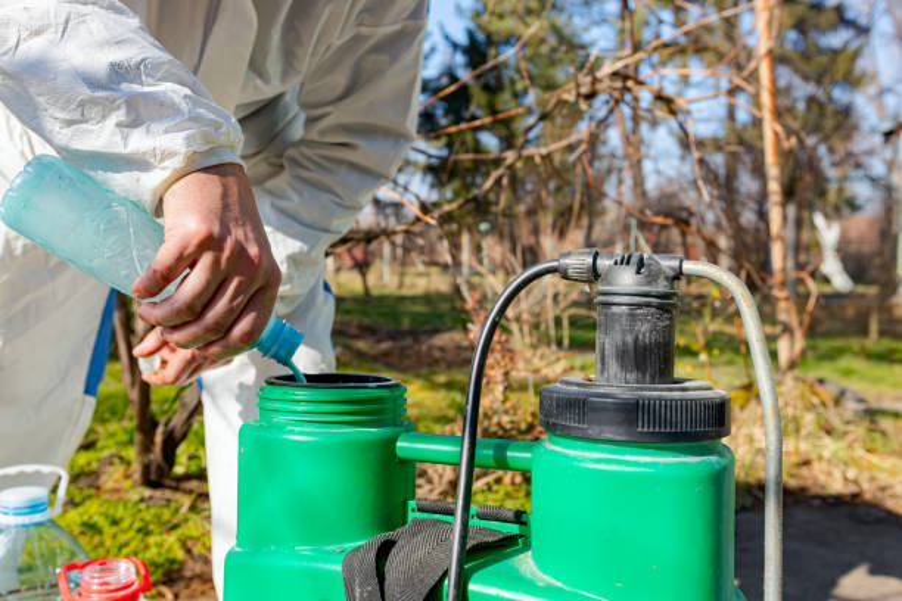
**Where along the depth axis is the black plastic lid, counting from the camera (metres)? Number only.**
0.813

**Please report how much more distance separates the camera from point 336,201 than from the black pump cylinder at pixel 635,364. (in metres) Number only.**
0.569

**Please report the distance between the lens and the tank neck thread. (in metres) Number only.**
0.958

